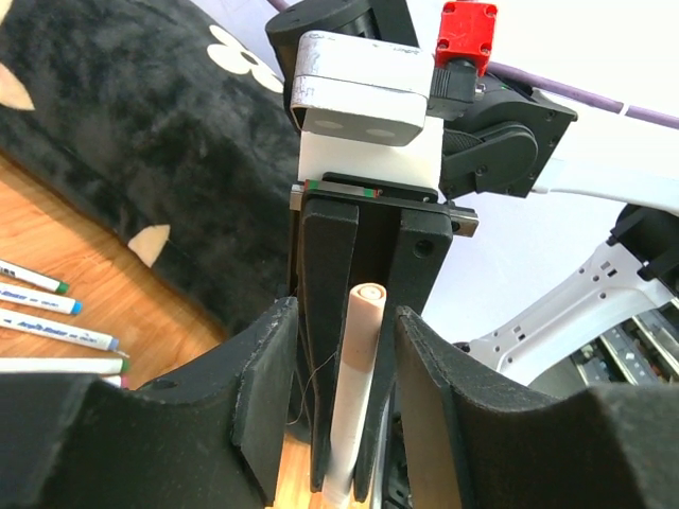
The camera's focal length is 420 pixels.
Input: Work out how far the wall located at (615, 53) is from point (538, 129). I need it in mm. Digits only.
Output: 487
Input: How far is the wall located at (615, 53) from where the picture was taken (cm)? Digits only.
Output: 57.5
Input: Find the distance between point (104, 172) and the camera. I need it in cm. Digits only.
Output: 40.1
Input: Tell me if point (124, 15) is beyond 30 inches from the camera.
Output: no
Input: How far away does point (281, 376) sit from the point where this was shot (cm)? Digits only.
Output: 11.1
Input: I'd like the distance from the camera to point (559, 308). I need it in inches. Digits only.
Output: 16.3
